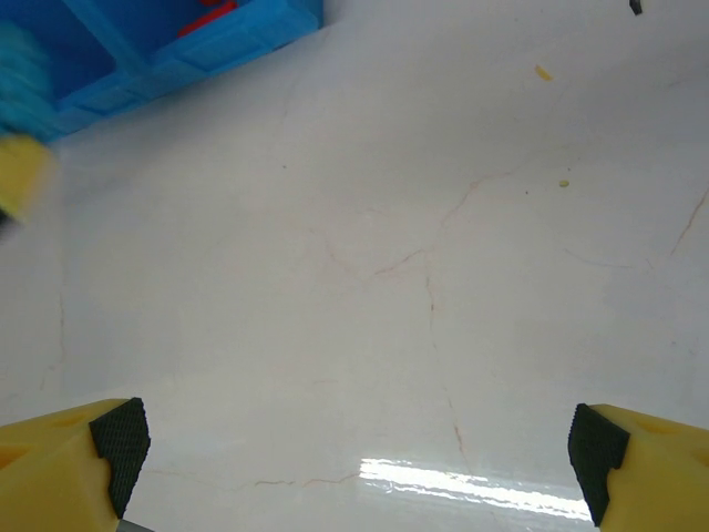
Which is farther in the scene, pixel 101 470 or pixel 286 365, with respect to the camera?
pixel 286 365

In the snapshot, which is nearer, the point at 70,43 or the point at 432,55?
the point at 432,55

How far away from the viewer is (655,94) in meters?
0.207

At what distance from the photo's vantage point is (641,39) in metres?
0.211

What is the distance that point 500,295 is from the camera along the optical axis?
0.792 ft

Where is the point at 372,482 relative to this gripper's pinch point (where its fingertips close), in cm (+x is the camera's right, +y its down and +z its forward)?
(1.2, 10.6, 18.5)

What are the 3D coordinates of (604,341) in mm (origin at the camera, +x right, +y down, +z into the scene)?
(124, 37, 213)

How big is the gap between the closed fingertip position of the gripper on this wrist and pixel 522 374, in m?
0.168

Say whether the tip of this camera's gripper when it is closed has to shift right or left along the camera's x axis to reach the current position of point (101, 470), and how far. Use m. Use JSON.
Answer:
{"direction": "left", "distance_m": 0.047}

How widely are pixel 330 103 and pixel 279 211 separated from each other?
0.087m

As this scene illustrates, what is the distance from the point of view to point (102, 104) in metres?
0.401

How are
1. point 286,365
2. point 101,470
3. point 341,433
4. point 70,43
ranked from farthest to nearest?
1. point 70,43
2. point 286,365
3. point 341,433
4. point 101,470

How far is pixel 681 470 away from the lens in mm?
64

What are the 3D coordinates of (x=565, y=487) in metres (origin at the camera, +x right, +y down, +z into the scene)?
(0.109, 0.113, 0.219)

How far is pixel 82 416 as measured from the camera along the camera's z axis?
0.081 meters

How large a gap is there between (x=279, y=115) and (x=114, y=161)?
0.235 meters

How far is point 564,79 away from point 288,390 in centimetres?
26.4

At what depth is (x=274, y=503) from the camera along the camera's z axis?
32.2 centimetres

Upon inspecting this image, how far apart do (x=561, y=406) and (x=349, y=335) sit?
5.22 inches

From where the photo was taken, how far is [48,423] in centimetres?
7.6

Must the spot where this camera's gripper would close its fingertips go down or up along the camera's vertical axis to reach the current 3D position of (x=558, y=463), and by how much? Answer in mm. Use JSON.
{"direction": "down", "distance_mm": 68}

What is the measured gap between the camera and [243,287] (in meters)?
0.348

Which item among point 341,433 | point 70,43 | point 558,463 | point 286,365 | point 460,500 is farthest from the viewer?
point 70,43

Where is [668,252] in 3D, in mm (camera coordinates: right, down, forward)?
(148, -6, 201)

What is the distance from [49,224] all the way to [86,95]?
226 mm

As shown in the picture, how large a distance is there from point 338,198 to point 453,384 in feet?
0.470

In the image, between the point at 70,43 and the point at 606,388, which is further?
the point at 70,43
